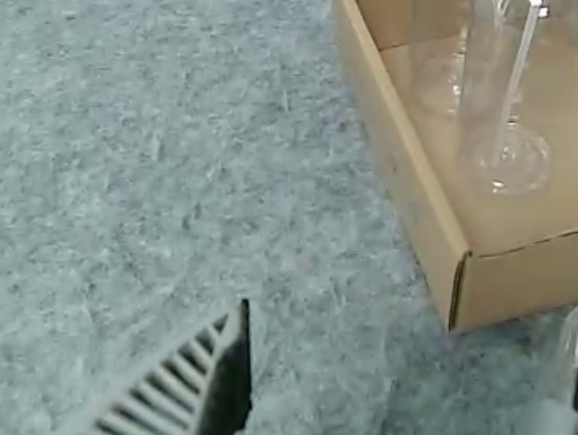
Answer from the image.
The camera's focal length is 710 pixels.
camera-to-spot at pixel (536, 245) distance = 23.7 cm.
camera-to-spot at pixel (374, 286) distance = 28.7 cm.
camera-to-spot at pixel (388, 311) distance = 27.9 cm.
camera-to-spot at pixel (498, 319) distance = 26.5 cm.
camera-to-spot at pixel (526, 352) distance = 25.9 cm.
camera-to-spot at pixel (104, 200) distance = 34.1 cm.
